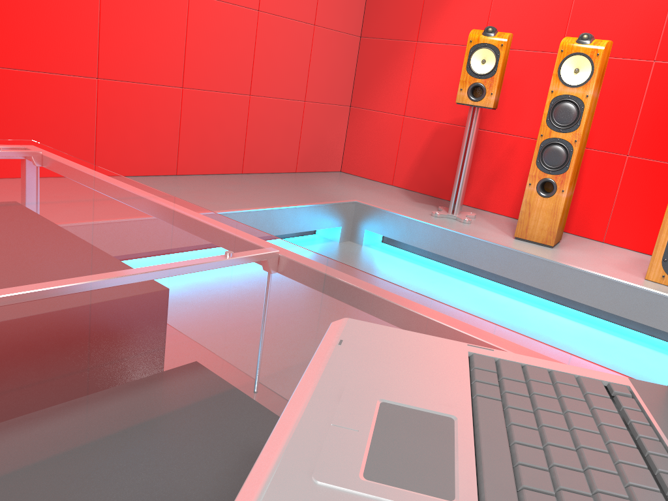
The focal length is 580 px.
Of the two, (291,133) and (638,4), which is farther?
(291,133)

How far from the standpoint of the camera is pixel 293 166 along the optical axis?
4.12m

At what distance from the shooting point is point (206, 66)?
11.0 ft

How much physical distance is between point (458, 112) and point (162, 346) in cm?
364

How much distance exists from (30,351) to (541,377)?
0.36 metres

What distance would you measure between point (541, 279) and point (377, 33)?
2.29 meters

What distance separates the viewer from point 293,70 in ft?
12.6

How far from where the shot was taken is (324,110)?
4.18 meters

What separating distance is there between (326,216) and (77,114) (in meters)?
1.38

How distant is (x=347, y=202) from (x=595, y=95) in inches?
55.3

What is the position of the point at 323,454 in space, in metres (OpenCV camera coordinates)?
(-0.01, 0.10, 0.30)

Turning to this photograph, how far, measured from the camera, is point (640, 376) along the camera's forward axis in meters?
2.20

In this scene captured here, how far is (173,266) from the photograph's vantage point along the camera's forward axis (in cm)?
60

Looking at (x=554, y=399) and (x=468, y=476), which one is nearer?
(x=468, y=476)

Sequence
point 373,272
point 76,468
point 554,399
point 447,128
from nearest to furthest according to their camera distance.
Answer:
point 76,468, point 554,399, point 373,272, point 447,128

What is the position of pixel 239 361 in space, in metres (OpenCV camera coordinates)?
(-0.07, 0.08, 0.42)

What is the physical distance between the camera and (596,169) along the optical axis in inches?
129

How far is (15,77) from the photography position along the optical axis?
261cm

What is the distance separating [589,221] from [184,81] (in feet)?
8.04

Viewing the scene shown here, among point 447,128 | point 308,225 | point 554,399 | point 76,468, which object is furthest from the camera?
point 447,128

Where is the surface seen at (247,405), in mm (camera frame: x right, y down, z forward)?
(-55, 99, 368)

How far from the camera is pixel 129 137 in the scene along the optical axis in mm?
3108

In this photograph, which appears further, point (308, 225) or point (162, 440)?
point (308, 225)
